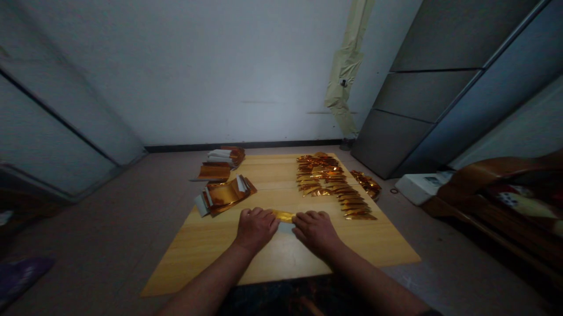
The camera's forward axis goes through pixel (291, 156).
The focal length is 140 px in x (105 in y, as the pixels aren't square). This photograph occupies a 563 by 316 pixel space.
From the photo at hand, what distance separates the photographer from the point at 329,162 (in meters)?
0.673

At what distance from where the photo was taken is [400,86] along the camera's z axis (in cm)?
105.1

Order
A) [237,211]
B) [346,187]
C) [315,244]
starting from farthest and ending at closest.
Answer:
[346,187]
[237,211]
[315,244]

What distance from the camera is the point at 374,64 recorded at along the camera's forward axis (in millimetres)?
1280

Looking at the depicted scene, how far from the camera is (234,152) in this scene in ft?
2.143

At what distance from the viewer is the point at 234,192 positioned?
473mm

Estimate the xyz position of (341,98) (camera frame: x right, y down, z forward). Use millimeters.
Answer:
(523, -815, 1460)

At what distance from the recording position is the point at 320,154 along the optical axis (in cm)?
77.7

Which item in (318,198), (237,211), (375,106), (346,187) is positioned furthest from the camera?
(375,106)

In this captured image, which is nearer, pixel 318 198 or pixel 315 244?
pixel 315 244

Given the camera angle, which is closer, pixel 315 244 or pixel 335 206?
pixel 315 244

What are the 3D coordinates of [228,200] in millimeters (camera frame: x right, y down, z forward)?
(-205, 189, 444)

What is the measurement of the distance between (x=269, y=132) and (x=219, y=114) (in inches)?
22.91

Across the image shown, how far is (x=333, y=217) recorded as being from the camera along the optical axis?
41.9 centimetres

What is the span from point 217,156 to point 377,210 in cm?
65.1

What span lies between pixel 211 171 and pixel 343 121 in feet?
5.377

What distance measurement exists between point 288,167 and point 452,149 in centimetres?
138.6

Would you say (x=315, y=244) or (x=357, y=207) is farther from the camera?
(x=357, y=207)

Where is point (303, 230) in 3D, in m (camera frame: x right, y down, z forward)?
(0.029, 0.250, 0.352)

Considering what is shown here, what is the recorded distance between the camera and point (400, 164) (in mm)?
1157

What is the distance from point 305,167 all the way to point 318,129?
1229 millimetres

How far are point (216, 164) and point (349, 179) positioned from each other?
58.3cm

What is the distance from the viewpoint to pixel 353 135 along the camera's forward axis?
1.869 meters
